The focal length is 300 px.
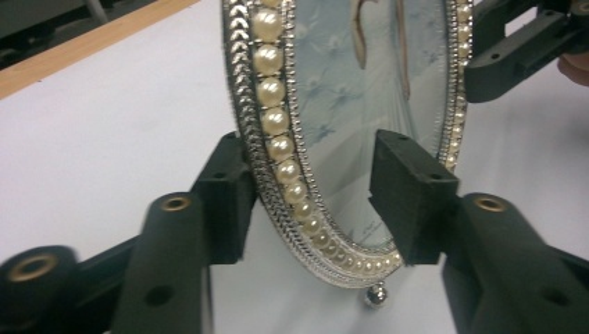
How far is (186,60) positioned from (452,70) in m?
0.258

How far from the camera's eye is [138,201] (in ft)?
0.636

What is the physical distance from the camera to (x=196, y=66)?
30.4 cm

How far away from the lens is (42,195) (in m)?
0.198

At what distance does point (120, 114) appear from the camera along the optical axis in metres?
0.253

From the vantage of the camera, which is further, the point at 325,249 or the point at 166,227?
the point at 325,249

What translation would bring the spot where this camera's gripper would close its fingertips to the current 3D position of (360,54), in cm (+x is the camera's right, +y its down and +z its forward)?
(2.0, -3.8, 0.6)

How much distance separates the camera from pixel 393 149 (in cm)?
9.2

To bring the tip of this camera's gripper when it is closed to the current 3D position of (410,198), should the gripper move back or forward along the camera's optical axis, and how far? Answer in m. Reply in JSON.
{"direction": "back", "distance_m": 0.027}

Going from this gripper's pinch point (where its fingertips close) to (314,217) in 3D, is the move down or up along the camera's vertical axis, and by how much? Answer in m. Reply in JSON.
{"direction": "down", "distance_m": 0.020}

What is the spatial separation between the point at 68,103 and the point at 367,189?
27.7cm

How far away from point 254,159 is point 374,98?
65 millimetres

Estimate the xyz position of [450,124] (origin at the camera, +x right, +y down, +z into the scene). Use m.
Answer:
(0.083, -0.023, 0.160)

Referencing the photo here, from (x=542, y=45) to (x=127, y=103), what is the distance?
297 mm

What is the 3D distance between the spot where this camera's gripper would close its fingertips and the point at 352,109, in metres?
0.025

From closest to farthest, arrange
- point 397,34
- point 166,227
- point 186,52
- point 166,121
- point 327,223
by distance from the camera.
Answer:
1. point 166,227
2. point 327,223
3. point 397,34
4. point 166,121
5. point 186,52

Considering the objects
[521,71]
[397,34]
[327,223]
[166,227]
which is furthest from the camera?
[521,71]

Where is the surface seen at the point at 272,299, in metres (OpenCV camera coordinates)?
(-0.011, 0.068, 0.153)

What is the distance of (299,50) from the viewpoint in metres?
0.094

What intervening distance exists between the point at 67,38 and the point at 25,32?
6.58 inches

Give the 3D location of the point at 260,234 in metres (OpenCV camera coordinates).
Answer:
(-0.020, 0.040, 0.178)

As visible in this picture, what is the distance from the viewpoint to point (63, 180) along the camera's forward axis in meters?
0.206

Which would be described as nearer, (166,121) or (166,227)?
(166,227)

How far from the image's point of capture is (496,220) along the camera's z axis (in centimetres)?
6.8

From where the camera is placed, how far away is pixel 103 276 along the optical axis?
0.064 meters

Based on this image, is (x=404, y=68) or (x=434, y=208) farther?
(x=404, y=68)

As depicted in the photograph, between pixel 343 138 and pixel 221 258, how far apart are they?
0.060 meters
